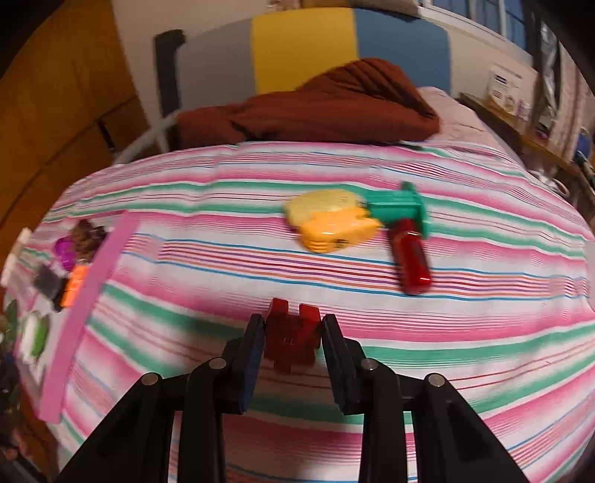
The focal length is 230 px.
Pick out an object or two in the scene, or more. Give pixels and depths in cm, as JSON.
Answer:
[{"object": "yellow toy", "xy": [331, 220], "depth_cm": 19.4}, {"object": "striped bedcover", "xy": [223, 237], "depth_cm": 22.5}, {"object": "brown blanket", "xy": [316, 107], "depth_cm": 30.7}]

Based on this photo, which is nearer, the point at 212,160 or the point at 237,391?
the point at 237,391

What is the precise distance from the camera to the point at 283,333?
0.363 feet

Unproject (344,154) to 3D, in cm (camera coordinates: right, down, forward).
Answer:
(7.6, -15.3, 30.0)

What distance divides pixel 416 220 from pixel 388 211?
1.11 inches

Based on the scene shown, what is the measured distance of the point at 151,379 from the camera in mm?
64

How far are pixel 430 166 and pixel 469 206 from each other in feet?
0.279

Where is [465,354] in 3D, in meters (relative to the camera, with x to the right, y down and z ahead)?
(0.138, 0.076, 0.131)

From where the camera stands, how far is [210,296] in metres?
0.186

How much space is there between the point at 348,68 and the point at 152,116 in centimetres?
133.6

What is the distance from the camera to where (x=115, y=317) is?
18.2 cm

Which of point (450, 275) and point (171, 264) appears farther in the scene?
point (171, 264)

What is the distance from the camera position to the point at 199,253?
216mm

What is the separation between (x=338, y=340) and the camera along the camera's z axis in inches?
3.77

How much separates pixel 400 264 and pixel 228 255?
15.5cm

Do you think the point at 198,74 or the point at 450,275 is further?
the point at 198,74

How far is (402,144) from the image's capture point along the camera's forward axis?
310 mm

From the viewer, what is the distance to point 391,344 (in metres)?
0.148
